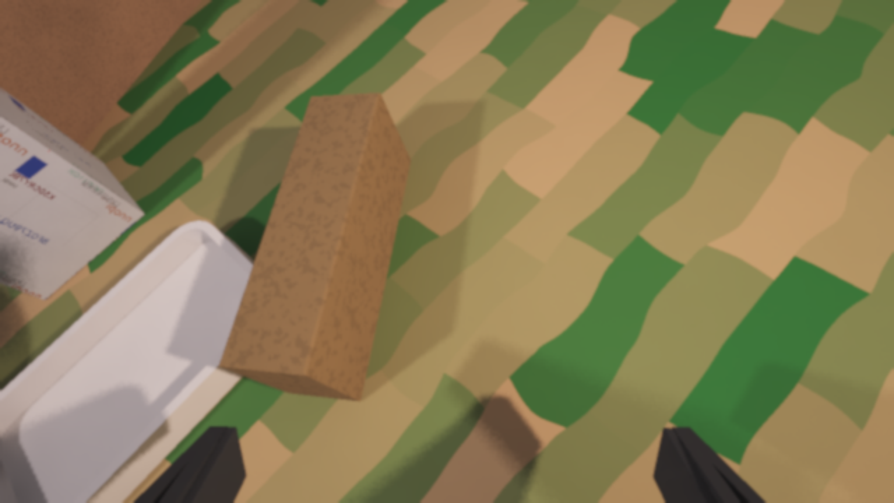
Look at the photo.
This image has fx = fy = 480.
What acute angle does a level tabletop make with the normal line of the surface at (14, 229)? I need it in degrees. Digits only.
0
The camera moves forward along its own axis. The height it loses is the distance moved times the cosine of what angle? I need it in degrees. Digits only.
30
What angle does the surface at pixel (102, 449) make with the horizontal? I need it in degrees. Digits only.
0
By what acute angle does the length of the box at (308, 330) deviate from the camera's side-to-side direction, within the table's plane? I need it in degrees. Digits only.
82
